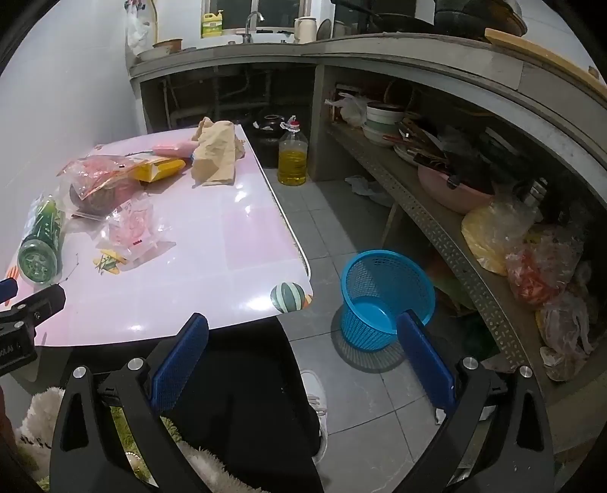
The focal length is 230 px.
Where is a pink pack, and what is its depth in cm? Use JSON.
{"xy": [173, 148], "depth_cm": 32.8}
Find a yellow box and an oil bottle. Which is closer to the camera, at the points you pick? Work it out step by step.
Yellow box: pixel (159, 169), depth ≈ 30.1 cm
Oil bottle: pixel (292, 159), depth ≈ 115.9 cm
Compare the depths: 30.1 < 115.9
Closer: yellow box
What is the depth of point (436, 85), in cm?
33.3
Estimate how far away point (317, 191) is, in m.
1.211
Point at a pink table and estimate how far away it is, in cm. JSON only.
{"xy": [213, 235], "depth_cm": 25.3}
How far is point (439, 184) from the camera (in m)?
0.501
